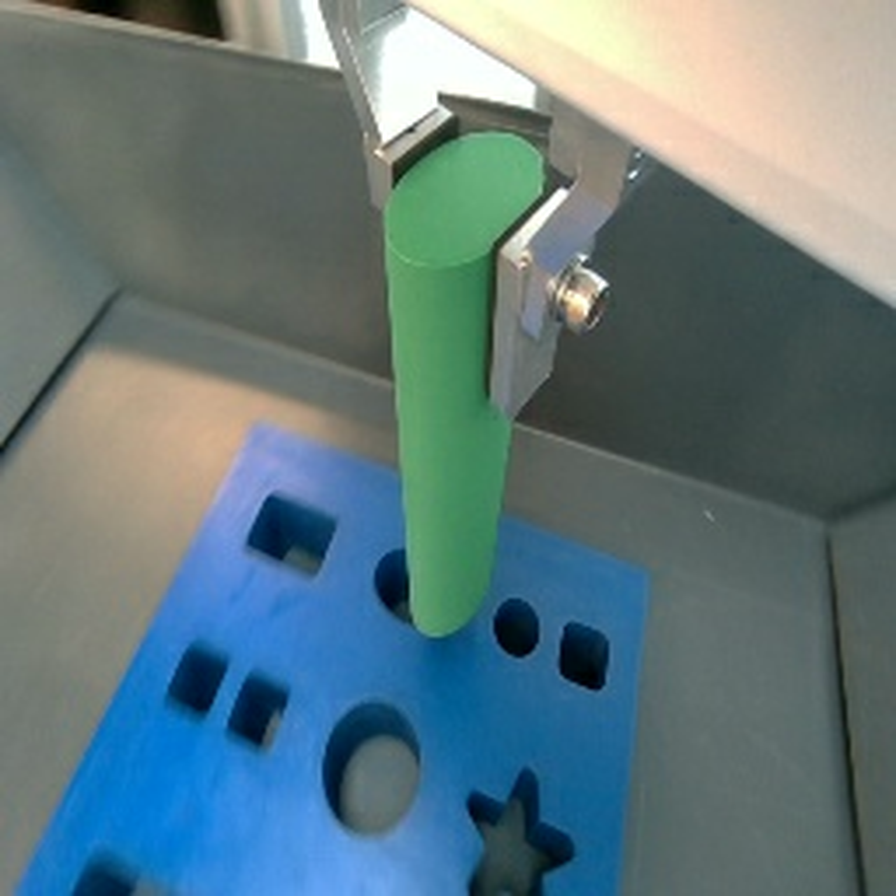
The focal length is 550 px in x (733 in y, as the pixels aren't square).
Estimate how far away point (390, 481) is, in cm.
30.7
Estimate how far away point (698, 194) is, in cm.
28.9
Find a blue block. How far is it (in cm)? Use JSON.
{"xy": [187, 785], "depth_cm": 23.7}
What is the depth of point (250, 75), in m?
0.325
